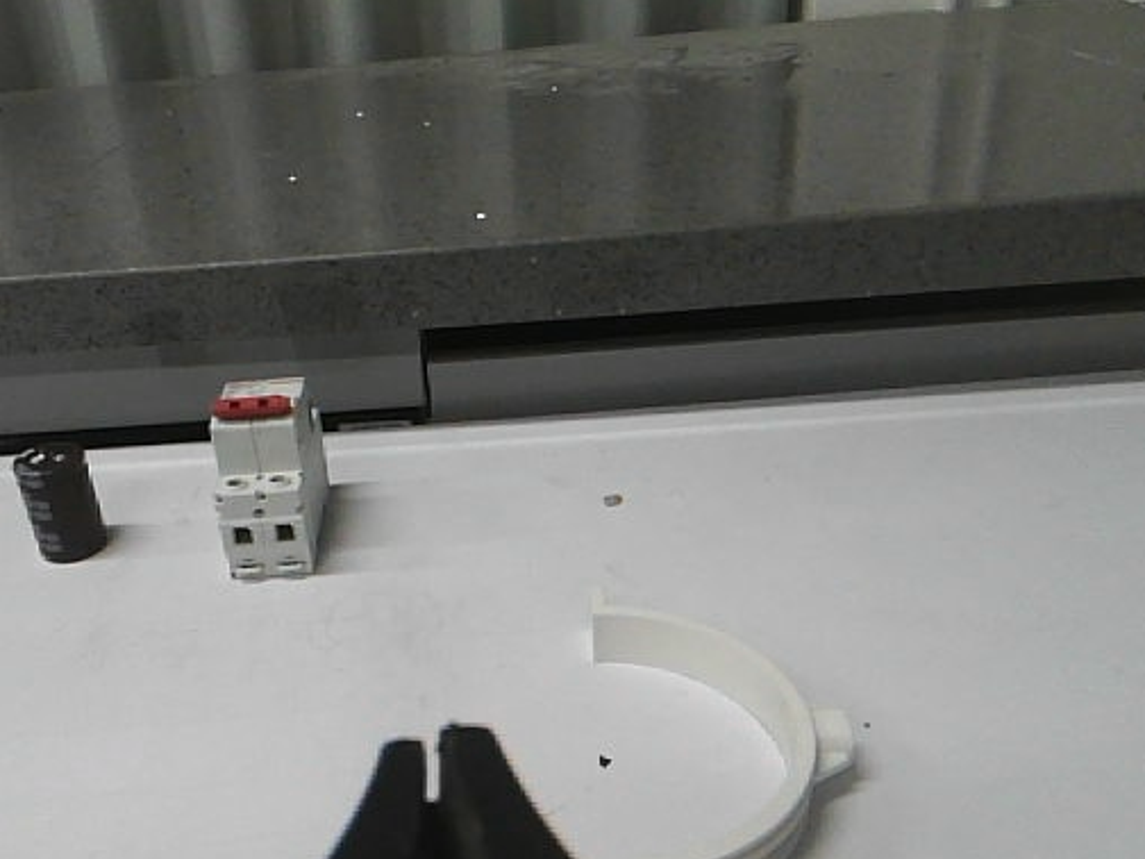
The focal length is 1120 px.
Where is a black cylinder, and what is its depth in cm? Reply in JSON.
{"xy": [53, 473], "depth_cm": 47.6}
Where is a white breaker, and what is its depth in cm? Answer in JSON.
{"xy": [269, 496], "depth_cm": 45.1}
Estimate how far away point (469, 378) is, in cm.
57.9
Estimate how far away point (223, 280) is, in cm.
53.2
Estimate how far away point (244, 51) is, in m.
1.020
